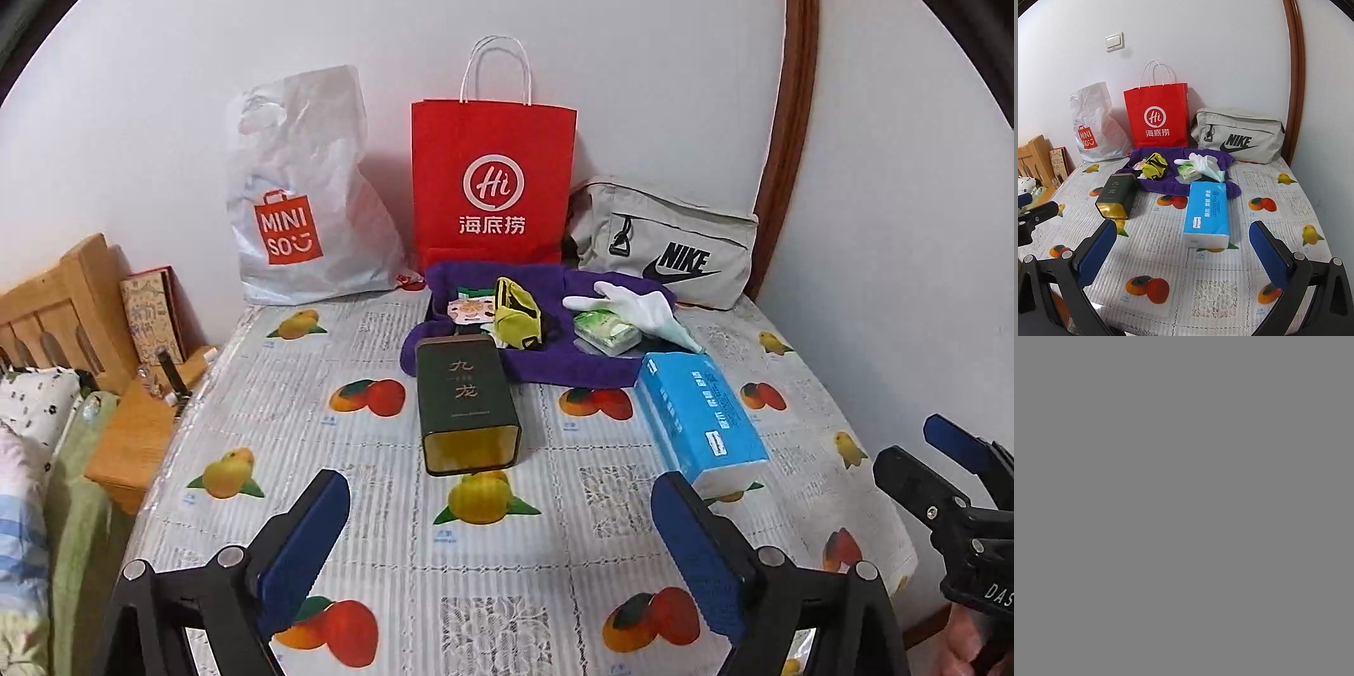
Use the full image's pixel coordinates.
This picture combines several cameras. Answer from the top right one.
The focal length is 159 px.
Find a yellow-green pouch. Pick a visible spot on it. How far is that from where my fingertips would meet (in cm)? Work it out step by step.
Where the fingertips would meet: pixel (1184, 219), depth: about 12.9 cm
Yellow-green pouch: pixel (1155, 165), depth: about 50.8 cm
Ahead = object depth - fingertip depth = 50.8 - 12.9 = 37.9 cm
Right of the fingertips: about -9.0 cm
Down from the fingertips: about -6.8 cm
Straight-line distance = sqrt(ahead^2 + right^2 + down^2) = sqrt(37.9^2 + (-9.0)^2 + (-6.8)^2) = 39.5 cm
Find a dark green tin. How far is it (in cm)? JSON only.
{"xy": [1118, 196], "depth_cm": 35.9}
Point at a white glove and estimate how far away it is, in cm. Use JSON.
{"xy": [1203, 162], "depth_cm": 43.7}
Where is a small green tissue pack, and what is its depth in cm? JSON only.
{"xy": [1189, 175], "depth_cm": 45.1}
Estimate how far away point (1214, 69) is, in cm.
54.5
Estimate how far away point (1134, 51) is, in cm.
50.9
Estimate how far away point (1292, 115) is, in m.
0.576
